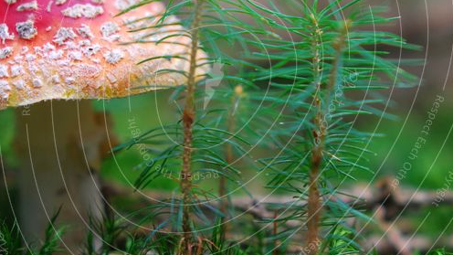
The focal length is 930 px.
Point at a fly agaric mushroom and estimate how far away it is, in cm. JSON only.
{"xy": [47, 69], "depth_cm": 29.2}
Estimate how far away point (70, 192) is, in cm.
34.1
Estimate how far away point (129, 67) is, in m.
0.296
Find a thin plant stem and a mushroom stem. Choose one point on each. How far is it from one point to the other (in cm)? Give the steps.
Thin plant stem: pixel (188, 144), depth ≈ 26.6 cm
Mushroom stem: pixel (59, 171), depth ≈ 34.1 cm
Difference across the image ≈ 5.1 cm
Depth difference = 34.1 - 26.6 = 7.5 cm
Total distance = √(difference across the image² + depth difference²) = √(5.1² + 7.5²) = 9.1 cm
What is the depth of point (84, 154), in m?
0.343
